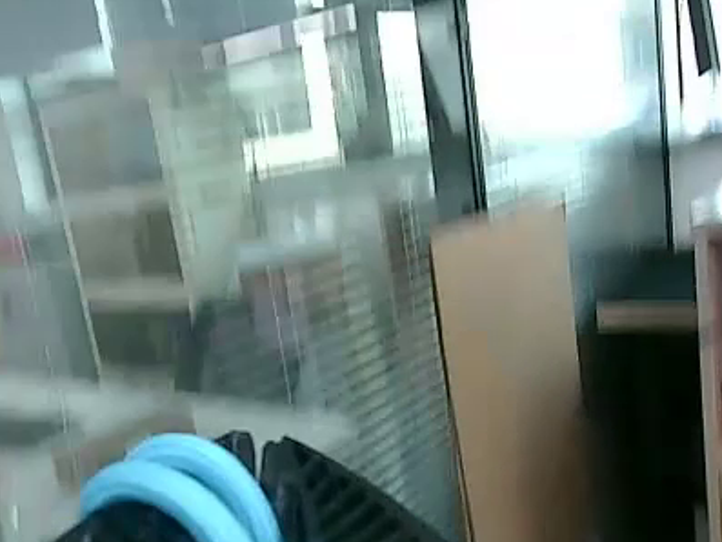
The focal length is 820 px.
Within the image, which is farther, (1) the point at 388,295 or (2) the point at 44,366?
(1) the point at 388,295

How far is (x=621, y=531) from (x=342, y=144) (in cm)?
96.9

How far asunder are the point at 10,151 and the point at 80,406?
0.794ft

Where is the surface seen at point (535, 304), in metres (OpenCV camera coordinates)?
(0.274, 0.054, 1.337)

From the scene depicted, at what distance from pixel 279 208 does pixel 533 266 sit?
1.739 ft

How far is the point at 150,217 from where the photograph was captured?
0.814 meters

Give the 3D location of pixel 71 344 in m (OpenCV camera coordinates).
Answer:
(-0.270, 0.068, 0.745)

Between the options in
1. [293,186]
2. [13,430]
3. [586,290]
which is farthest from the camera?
[586,290]

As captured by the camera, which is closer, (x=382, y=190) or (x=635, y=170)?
(x=382, y=190)

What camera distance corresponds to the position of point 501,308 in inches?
49.26

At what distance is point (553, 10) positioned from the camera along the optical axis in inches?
55.98

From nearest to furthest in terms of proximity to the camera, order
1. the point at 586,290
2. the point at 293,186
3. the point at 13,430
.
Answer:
the point at 13,430, the point at 293,186, the point at 586,290

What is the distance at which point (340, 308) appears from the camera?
1.039 m

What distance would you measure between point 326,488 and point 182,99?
30.62 inches

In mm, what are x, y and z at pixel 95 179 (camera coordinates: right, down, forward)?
(-251, -87, 764)

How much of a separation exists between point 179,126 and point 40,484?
37.9 centimetres

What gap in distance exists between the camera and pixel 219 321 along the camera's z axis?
885 mm

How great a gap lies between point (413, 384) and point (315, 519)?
1.043m

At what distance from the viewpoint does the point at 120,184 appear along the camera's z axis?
0.788 metres

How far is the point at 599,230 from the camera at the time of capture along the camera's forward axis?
60.58 inches

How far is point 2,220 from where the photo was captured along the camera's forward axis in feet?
2.277

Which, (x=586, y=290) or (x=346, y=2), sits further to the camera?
(x=586, y=290)

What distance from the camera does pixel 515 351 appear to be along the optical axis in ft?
4.206
